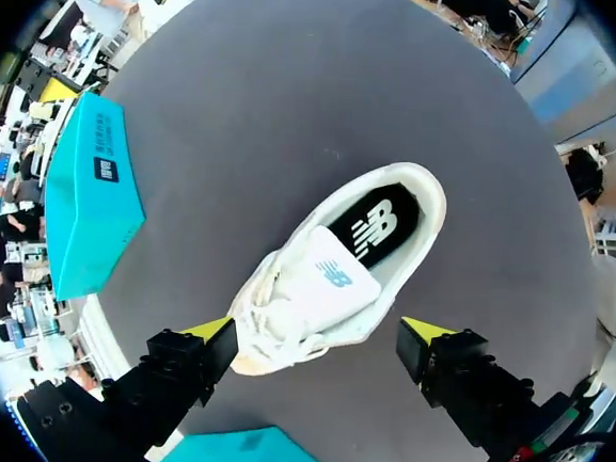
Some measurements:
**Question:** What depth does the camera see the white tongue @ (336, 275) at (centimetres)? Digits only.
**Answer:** 15.2

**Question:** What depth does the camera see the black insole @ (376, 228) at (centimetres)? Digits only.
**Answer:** 20.1

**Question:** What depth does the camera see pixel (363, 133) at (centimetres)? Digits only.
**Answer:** 24.7

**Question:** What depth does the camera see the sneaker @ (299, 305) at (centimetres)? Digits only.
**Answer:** 16.6

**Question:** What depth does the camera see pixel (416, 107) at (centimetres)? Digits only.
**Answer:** 23.3

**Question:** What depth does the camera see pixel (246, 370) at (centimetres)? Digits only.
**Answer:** 20.7

